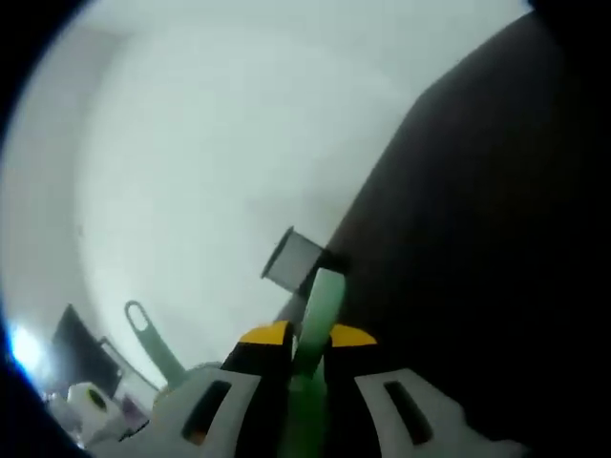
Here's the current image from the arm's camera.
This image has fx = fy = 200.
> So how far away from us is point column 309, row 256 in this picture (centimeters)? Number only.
27
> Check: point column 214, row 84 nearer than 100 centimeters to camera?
yes
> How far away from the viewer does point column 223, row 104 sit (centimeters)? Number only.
47
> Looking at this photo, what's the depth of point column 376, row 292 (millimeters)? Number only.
156
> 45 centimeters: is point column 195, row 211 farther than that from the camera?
yes
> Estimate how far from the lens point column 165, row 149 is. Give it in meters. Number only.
0.52
